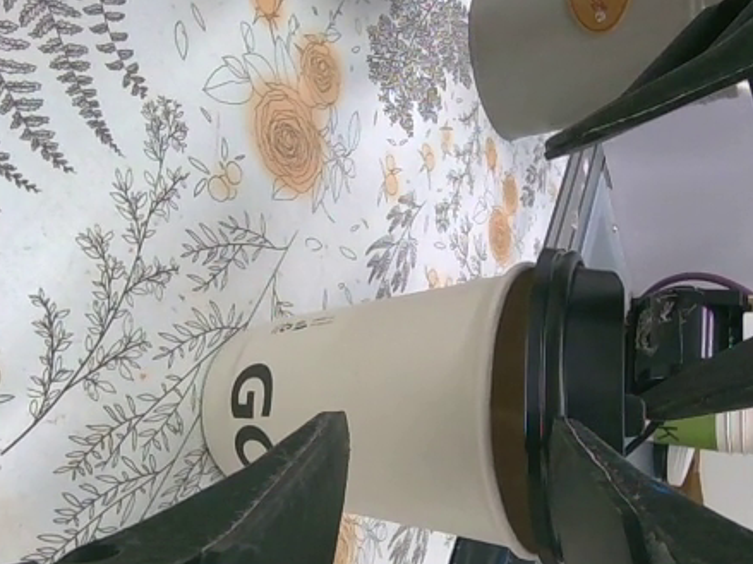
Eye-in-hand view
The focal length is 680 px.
Along the gripper's pointing direction, would the paper cup located at (424, 369) lie beyond a 10 mm advance?
(1) Yes (2) No
-> 1
How much lateral travel brings the tool tip in line with the paper cup located at (424, 369)?
-> Left: 6 mm
